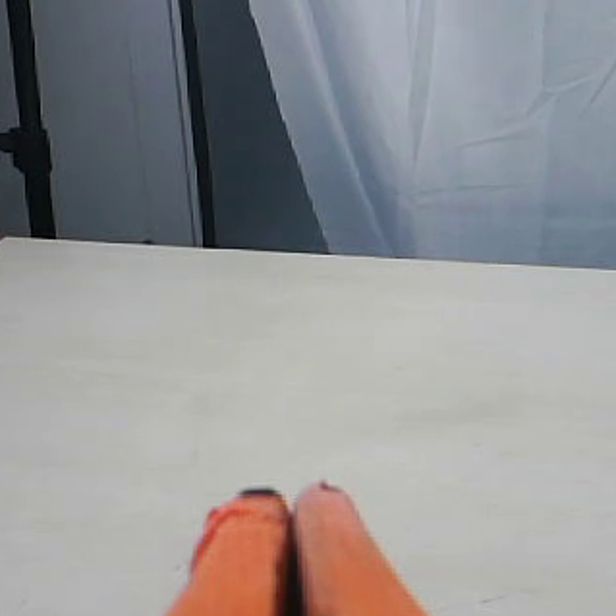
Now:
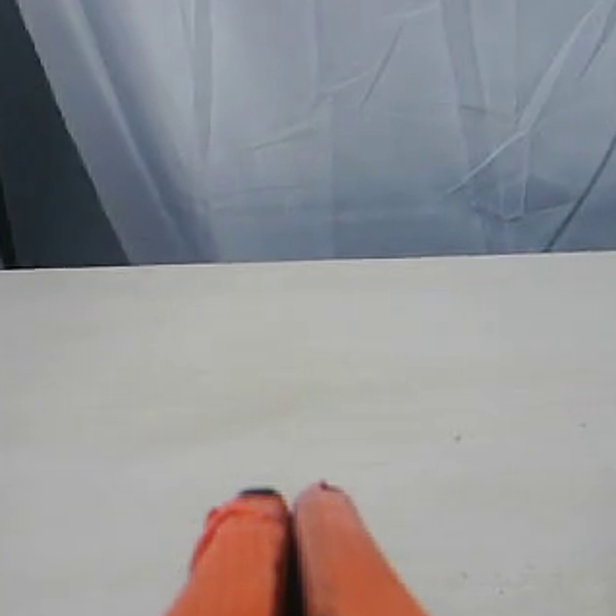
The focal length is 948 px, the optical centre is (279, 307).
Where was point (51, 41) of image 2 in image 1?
[275, 29]
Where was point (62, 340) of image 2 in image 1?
[267, 323]
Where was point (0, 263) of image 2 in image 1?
[202, 240]
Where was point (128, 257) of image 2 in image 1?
[328, 245]
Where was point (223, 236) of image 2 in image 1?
[424, 232]
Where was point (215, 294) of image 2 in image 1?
[418, 291]
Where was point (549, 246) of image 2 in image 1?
out of view
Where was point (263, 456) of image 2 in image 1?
[464, 461]
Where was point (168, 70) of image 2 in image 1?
[389, 62]
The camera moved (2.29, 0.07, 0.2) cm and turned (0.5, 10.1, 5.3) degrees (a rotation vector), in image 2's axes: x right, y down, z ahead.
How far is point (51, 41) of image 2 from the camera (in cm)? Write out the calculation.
Same point in image 1: (275, 29)
Lens distortion: small
With the camera's turn undone = (275, 29) rotated by (-0.5, -10.1, -5.3) degrees = (80, 42)
Parallax in x = 80 - 51 = 29 px
Pixels from centre = 80 - 279 = -199 px
Depth = (focal length * move right - pixels from centre * move ahead) / parallax = (948 * 2.29 - (-199) * 0.2) / 29 = (2170.92 - (-39.8)) / 29 = 2210.72 / 29 = 76.2 cm
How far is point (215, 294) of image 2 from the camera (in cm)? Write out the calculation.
Same point in image 1: (418, 291)
Lens distortion: small
With the camera's turn undone = (418, 291) rotated by (-0.5, -10.1, -5.3) degrees = (248, 294)
Parallax in x = 248 - 215 = 33 px
Pixels from centre = 248 - 279 = -31 px
Depth = (focal length * move right - pixels from centre * move ahead) / parallax = (948 * 2.29 - (-31) * 0.2) / 33 = (2170.92 - (-6.2)) / 33 = 2177.12 / 33 = 66.0 cm
